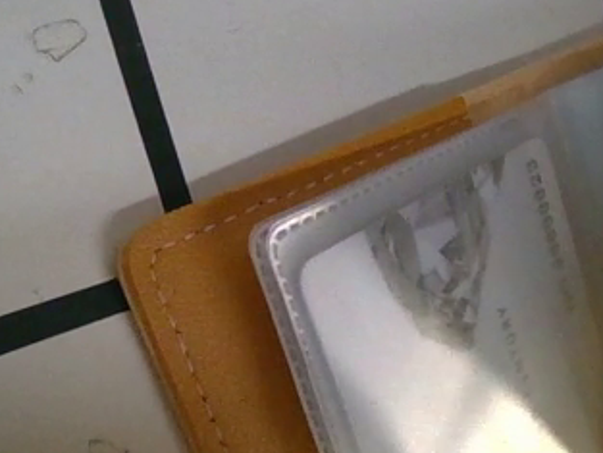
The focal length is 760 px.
the depth at pixel (420,293) in cm? Tell me briefly.
Answer: I'd estimate 10.3 cm.
If I'm looking through this camera, how far away is pixel (598,434) in cm? Tell me briefly.
Answer: Pixel (598,434) sits about 12.2 cm away.
Work out how far pixel (85,328) is from the camera's viewpoint. Use cm. Tell me briefly.
Answer: Somewhere near 8.5 cm.
what is distance of pixel (338,438) to the camera
Use cm. Tell me briefly.
Answer: 9.3 cm.
